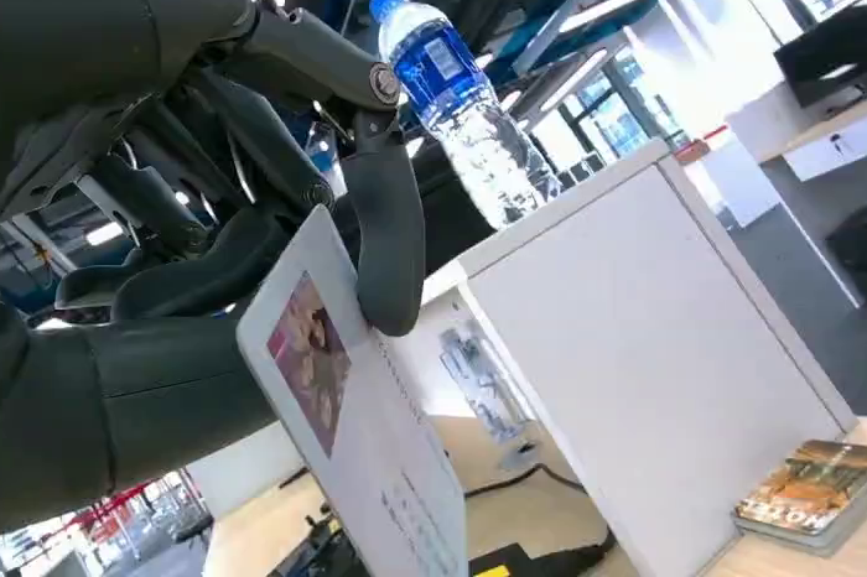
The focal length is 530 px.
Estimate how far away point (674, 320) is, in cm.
34.8
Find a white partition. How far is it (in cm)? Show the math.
Pixel: (640, 354)
Edges: (558, 199), (745, 494)
Size in the image = √((745 − 558)² + (494 − 199)²) = 349 px
True size ≈ 22.2 cm
Distance from the camera = focal length × true size ÷ size in the image = 530 × 22.2 ÷ 349 = 33.7 cm
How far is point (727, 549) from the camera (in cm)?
32.6
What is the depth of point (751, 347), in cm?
35.3
